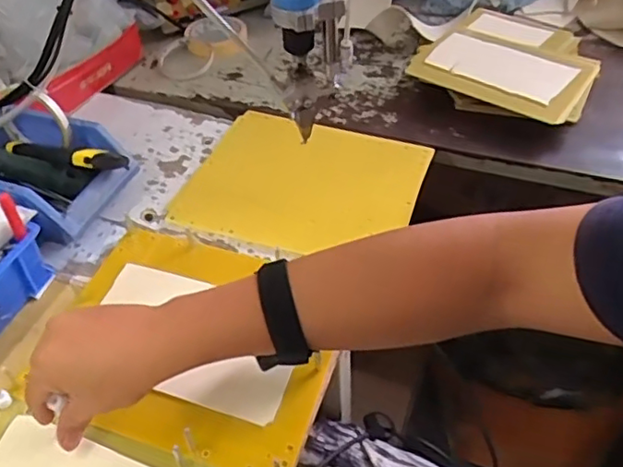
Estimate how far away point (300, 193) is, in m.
0.660
